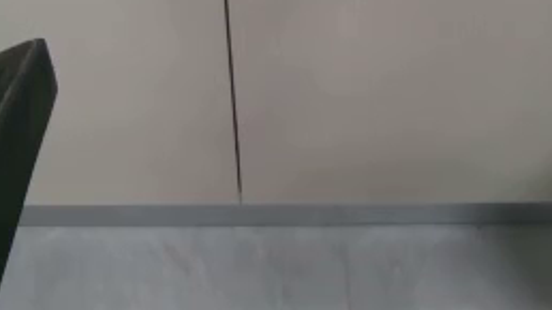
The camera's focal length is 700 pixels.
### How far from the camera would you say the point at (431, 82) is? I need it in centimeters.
About 66.1 centimetres.

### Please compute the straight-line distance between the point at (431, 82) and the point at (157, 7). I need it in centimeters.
About 26.7 centimetres.

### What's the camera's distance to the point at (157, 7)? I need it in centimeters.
About 58.5 centimetres.

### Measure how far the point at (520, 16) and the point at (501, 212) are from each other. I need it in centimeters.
About 36.7 centimetres.

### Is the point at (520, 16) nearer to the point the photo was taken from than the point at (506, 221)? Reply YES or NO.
YES.

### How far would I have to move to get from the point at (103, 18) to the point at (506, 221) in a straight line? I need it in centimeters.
About 58.3 centimetres.

